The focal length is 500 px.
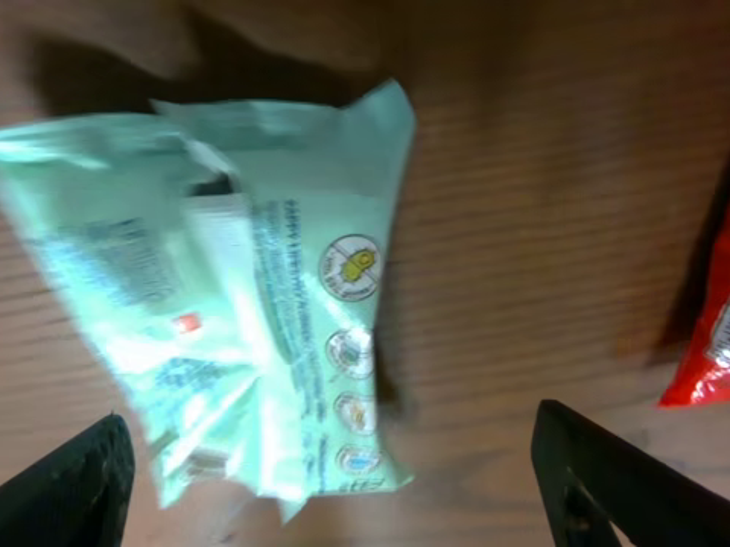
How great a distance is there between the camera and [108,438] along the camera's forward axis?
0.251ft

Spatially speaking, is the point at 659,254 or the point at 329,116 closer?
the point at 329,116

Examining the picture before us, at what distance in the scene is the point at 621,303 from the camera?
16.1 centimetres

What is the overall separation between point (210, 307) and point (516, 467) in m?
0.148

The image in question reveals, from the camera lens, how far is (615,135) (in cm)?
12.9

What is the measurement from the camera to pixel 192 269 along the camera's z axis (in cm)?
10.1

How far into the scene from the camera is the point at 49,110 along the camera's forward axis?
10.3cm

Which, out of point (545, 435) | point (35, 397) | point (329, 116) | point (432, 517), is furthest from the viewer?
point (432, 517)

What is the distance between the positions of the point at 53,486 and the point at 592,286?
0.146 meters

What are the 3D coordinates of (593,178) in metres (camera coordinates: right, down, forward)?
(0.060, -0.025, 0.135)

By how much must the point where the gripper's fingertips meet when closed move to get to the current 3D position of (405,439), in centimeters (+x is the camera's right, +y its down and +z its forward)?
(2.3, 2.6, 8.6)

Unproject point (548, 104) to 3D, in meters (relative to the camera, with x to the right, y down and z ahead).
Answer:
(0.044, -0.041, 0.122)

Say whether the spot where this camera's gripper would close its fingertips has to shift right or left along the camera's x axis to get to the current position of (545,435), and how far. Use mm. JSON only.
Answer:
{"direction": "right", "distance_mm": 40}

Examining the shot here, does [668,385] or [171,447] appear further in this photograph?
[668,385]

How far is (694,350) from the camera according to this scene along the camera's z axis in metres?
0.157

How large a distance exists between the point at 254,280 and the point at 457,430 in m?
0.112

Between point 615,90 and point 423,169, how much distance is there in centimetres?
4.9

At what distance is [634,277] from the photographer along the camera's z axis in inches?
6.14

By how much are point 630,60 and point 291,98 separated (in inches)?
3.13

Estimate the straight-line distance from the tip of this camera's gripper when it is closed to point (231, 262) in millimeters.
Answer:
42

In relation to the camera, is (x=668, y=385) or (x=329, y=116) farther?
(x=668, y=385)

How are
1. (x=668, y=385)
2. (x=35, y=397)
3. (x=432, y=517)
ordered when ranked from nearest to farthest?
(x=35, y=397), (x=668, y=385), (x=432, y=517)

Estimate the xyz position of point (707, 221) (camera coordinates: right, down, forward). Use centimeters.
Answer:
(9.7, -1.5, 14.9)

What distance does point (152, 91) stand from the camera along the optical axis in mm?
105

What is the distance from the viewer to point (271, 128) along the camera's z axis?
105 millimetres

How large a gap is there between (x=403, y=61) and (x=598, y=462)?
87mm

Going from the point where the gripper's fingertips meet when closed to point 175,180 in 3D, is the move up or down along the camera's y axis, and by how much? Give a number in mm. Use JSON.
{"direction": "up", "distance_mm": 53}
